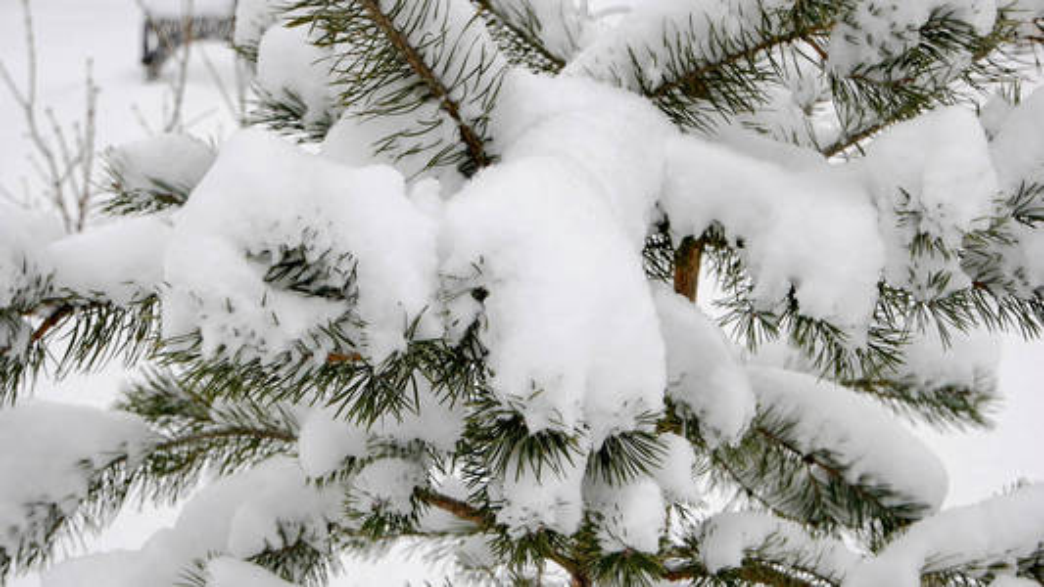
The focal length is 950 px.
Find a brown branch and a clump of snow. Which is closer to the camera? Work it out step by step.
Brown branch: pixel (688, 267), depth ≈ 101.9 cm
Clump of snow: pixel (565, 259), depth ≈ 67.7 cm
Compare the depths: 67.7 < 101.9
Closer: clump of snow
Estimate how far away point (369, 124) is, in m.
0.843
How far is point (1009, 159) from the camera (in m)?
0.824
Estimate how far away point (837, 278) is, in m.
0.781
